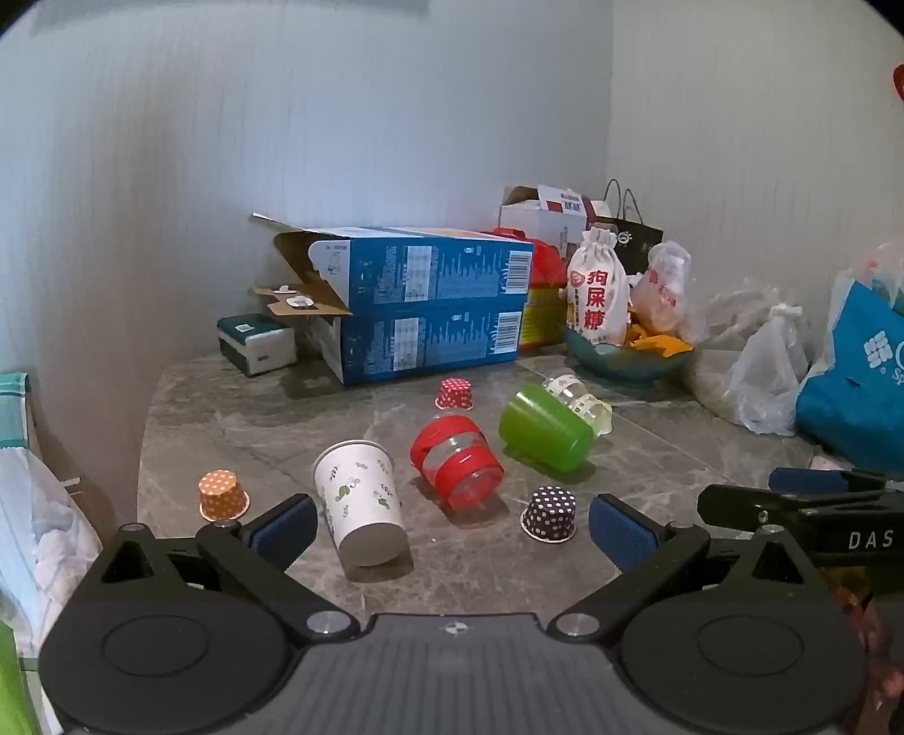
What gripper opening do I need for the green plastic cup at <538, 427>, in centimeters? 6.5cm.
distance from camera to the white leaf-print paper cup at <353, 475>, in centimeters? 30.2cm.
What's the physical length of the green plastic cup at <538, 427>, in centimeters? 9.7cm.
